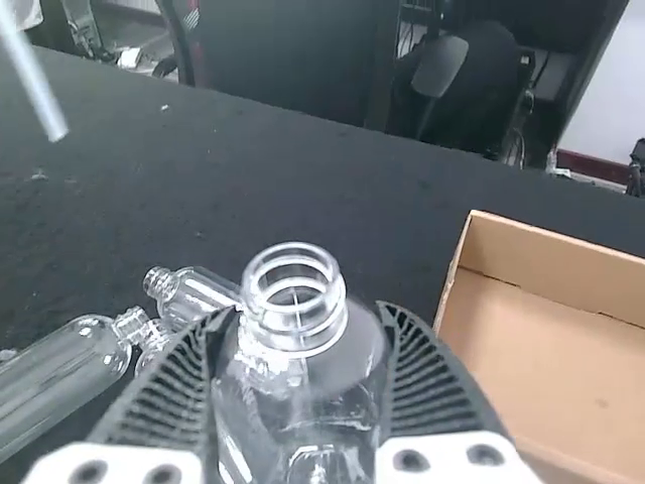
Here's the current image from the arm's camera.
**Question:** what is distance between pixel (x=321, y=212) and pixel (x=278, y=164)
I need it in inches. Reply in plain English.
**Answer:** My estimate is 2.7 inches.

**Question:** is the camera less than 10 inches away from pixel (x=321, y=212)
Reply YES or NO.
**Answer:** NO

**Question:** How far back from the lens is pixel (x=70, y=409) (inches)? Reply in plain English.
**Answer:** 9.7 inches, roughly.

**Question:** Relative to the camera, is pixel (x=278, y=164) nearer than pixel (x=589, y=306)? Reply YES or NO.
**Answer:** NO

